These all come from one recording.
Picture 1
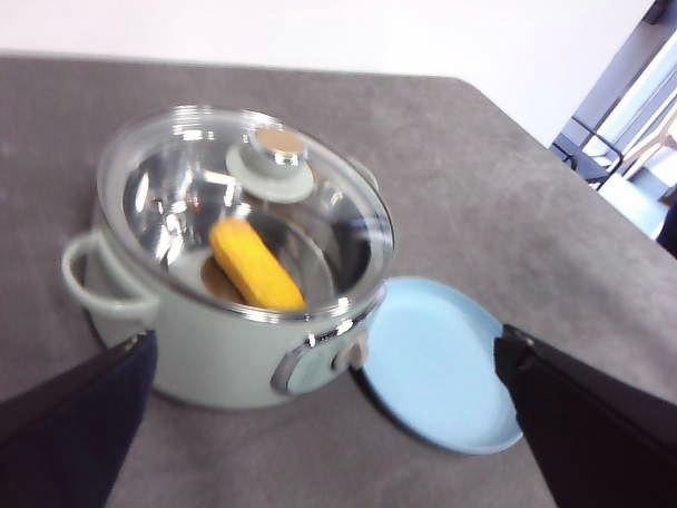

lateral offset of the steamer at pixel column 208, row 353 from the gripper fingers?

8.3 centimetres to the left

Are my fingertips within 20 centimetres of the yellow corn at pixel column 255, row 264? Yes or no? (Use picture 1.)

No

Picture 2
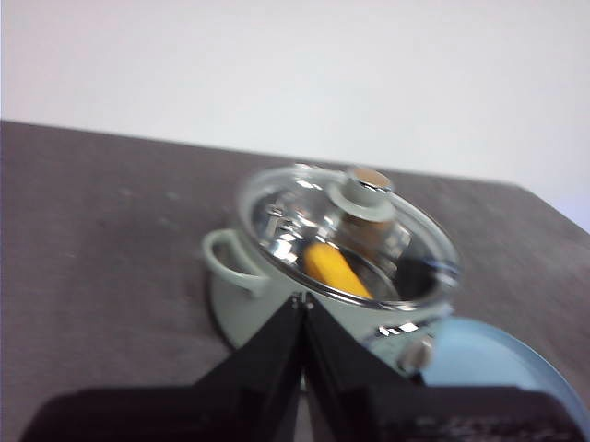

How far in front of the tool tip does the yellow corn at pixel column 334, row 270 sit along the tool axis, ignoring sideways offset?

29.2 centimetres

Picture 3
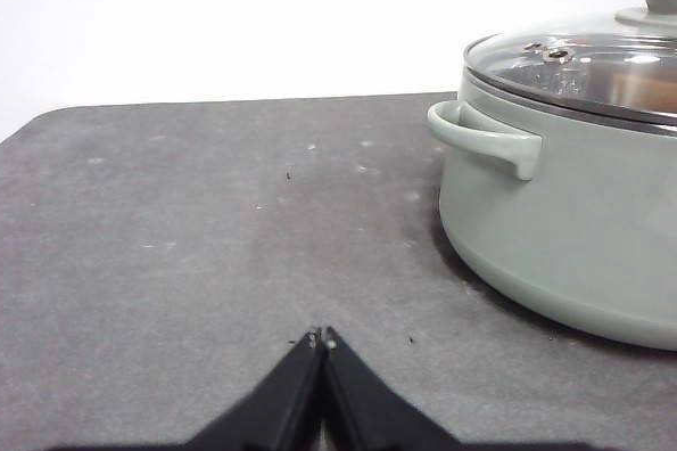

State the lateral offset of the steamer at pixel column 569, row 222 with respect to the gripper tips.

12.7 centimetres to the right

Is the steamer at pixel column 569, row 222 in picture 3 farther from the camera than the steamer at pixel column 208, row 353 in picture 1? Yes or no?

No

